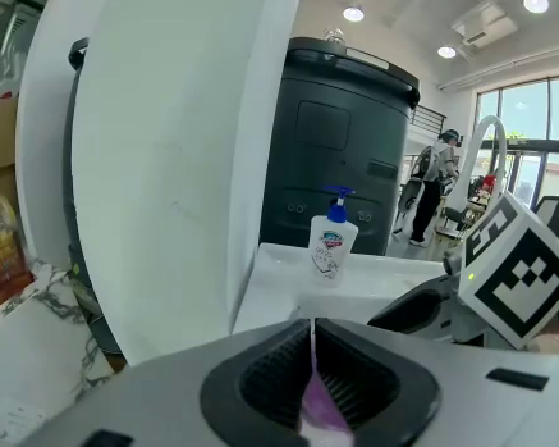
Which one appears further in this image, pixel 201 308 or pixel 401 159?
pixel 401 159

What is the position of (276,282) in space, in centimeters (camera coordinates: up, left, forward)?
(-9.3, 0.5, 29.9)

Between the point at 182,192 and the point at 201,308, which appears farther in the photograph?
the point at 201,308

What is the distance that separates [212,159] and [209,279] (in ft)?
0.39

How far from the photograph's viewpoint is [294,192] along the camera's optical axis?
562 mm

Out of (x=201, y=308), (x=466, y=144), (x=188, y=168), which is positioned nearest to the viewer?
(x=188, y=168)

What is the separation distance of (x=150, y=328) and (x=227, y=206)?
21.6cm

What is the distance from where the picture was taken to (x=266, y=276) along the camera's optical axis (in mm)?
307

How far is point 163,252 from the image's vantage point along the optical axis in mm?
190

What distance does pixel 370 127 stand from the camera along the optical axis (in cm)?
50.2

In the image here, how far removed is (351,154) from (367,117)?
0.420 feet

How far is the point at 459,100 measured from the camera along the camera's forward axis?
3.62 meters

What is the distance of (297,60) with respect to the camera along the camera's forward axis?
0.44 meters

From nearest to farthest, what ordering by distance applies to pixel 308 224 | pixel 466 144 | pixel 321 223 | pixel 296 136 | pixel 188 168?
pixel 188 168 < pixel 321 223 < pixel 296 136 < pixel 308 224 < pixel 466 144

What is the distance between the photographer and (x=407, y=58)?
3666mm

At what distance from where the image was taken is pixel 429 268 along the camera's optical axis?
1.234 ft

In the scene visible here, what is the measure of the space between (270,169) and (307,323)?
500 mm

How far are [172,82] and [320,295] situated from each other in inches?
12.79

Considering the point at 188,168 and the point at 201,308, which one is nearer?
the point at 188,168

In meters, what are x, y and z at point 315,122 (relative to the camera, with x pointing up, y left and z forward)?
(0.287, -0.095, 0.501)

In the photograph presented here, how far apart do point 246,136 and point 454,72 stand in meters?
7.34

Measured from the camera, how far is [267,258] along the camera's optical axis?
35.9 cm

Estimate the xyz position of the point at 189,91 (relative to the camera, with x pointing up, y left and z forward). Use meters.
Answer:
(0.111, 0.079, 0.142)
